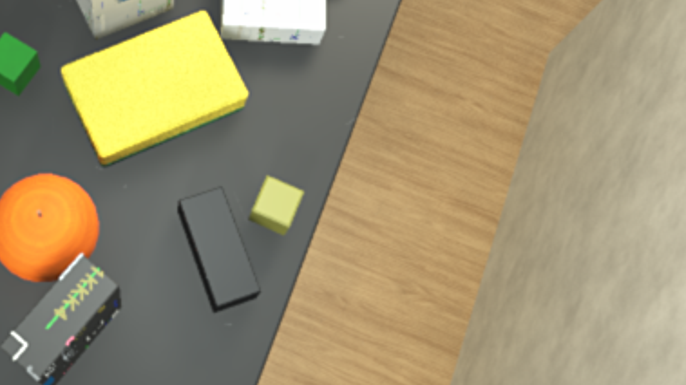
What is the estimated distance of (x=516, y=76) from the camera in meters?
1.766

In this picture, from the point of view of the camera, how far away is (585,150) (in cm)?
138.6

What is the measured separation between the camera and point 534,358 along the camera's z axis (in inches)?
49.90

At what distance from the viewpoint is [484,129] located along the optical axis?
1.724 metres

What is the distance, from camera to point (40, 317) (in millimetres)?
533

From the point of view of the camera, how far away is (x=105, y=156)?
0.625 metres

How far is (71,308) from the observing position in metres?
0.538
